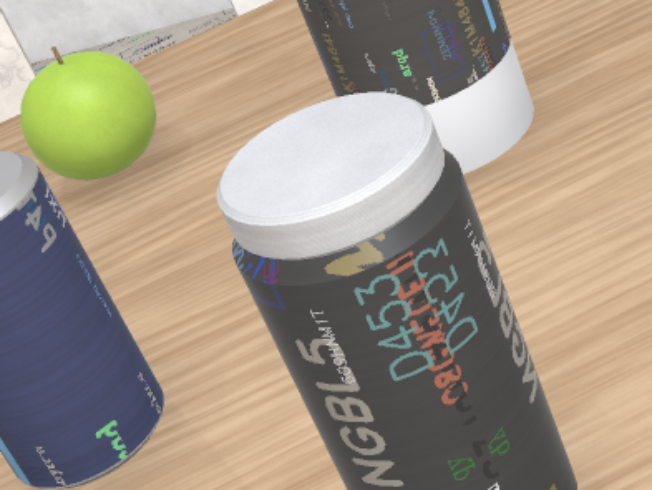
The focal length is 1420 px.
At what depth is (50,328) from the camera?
535 mm

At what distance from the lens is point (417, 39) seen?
623 mm

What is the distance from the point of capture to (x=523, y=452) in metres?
0.424

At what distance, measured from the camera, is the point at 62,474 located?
0.563 metres

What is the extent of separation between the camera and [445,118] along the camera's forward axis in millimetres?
644

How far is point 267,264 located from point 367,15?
25.4cm

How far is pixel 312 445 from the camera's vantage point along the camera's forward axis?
53.8 centimetres

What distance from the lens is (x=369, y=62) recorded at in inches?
24.93

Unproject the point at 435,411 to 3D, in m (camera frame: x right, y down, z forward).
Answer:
(0.031, 0.047, 0.403)

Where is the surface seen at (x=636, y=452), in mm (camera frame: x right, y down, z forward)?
(104, 70, 471)

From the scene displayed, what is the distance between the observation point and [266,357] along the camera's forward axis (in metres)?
0.597

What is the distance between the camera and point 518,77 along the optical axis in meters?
0.666

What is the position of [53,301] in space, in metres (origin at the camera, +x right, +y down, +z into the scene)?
(-0.099, 0.021, 0.533)
